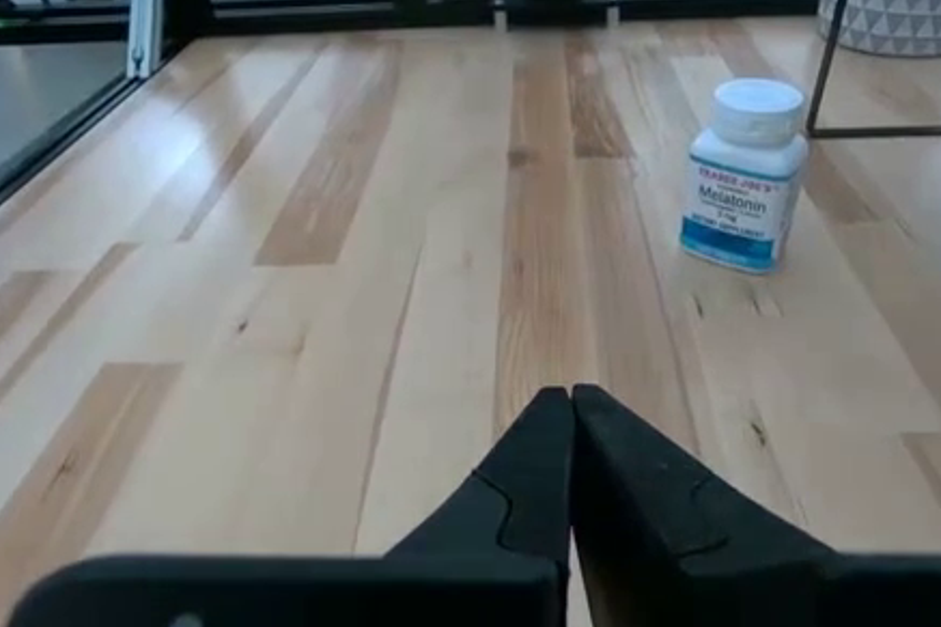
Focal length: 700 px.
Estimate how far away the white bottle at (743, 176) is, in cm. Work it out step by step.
Actual size ≈ 8.6 cm
Opposite edges: (726, 262), (762, 81)
Apparent size = √((762 − 726)² + (262 − 81)²) = 185 px
Distance from the camera = focal length × actual size ÷ apparent size = 700 × 8.6 ÷ 185 = 32.5 cm
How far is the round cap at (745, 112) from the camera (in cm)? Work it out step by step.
Actual size ≈ 3.5 cm
Opposite edges: (715, 112), (799, 112)
Apparent size = 799 − 715 = 84 px
Distance from the camera = focal length × actual size ÷ apparent size = 700 × 3.5 ÷ 84 = 29.2 cm
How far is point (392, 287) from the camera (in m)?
0.348
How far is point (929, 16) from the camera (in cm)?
54.9
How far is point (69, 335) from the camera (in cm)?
32.8
